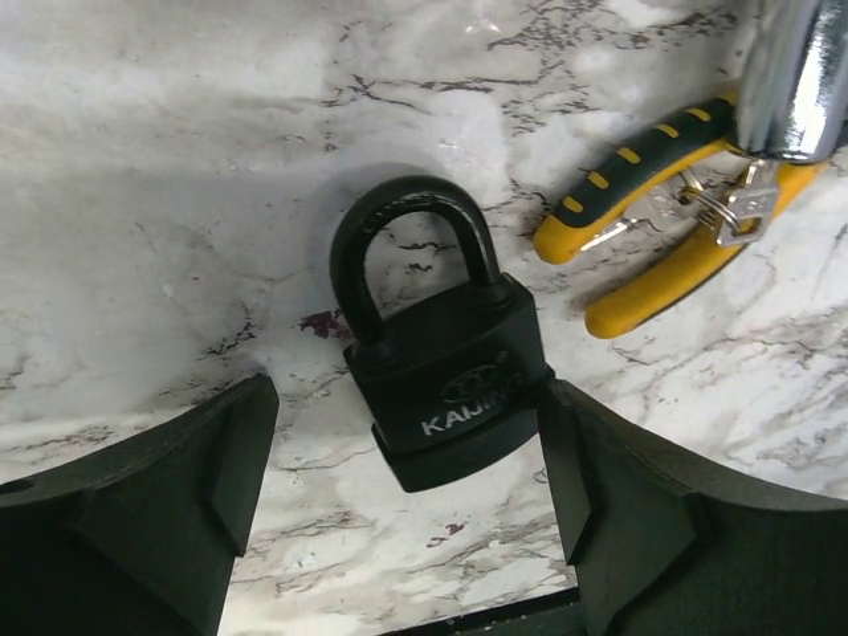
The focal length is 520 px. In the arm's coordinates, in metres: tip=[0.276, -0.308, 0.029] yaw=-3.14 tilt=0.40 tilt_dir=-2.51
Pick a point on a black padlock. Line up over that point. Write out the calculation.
Black padlock: at (448, 371)
Where the gripper would land: (404, 390)
Error right in the image ~ 0.010 m
Error up in the image ~ 0.013 m
Image right, in the arm's axes = (cos(yaw), sin(yaw)) = (cos(-3.14), sin(-3.14)) = (-1.000, -0.002)
Image up, in the arm's axes = (-sin(yaw), cos(yaw)) = (0.002, -1.000)
Move = error right * image right + error up * image up = 0.010 * (-1.000, -0.002) + 0.013 * (0.002, -1.000) = (-0.010, -0.013) m
Target = tip + move = (0.276, -0.308) + (-0.010, -0.013) = (0.266, -0.321) m
Length of the move = sqrt((-0.010)**2 + (-0.013)**2) = 0.016 m
Lined up to begin with (within 0.02 m)? 0.016 < 0.02, so yes
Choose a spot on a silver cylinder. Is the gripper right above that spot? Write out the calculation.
Silver cylinder: at (793, 92)
Where the gripper would land: (404, 390)
Error right in the image ~ 0.083 m
Error up in the image ~ 0.079 m
Image right, in the arm's axes = (cos(yaw), sin(yaw)) = (cos(-3.14), sin(-3.14)) = (-1.000, -0.002)
Image up, in the arm's axes = (-sin(yaw), cos(yaw)) = (0.002, -1.000)
Move = error right * image right + error up * image up = 0.083 * (-1.000, -0.002) + 0.079 * (0.002, -1.000) = (-0.083, -0.079) m
Target = tip + move = (0.276, -0.308) + (-0.083, -0.079) = (0.193, -0.387) m
Length of the move = sqrt((-0.083)**2 + (-0.079)**2) = 0.115 m
Lined up (within 0.02 m)? 0.115 >= 0.02, so no
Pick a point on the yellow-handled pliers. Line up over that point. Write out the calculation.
Yellow-handled pliers: at (690, 135)
Where the gripper would land: (404, 390)
Error right in the image ~ 0.077 m
Error up in the image ~ 0.065 m
Image right, in the arm's axes = (cos(yaw), sin(yaw)) = (cos(-3.14), sin(-3.14)) = (-1.000, -0.002)
Image up, in the arm's axes = (-sin(yaw), cos(yaw)) = (0.002, -1.000)
Move = error right * image right + error up * image up = 0.077 * (-1.000, -0.002) + 0.065 * (0.002, -1.000) = (-0.077, -0.065) m
Target = tip + move = (0.276, -0.308) + (-0.077, -0.065) = (0.199, -0.373) m
Length of the move = sqrt((-0.077)**2 + (-0.065)**2) = 0.101 m
Lined up to begin with (within 0.02 m)? 0.101 >= 0.02, so no
